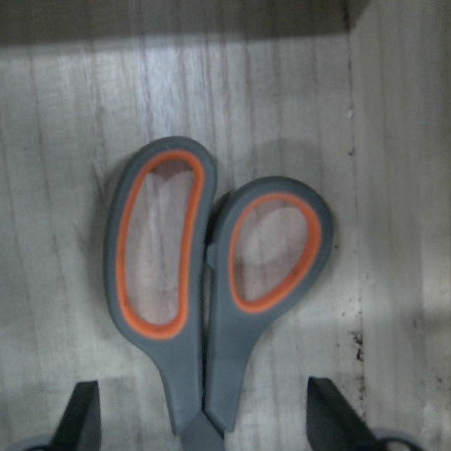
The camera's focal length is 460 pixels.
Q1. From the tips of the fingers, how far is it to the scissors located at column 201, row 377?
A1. 7 mm

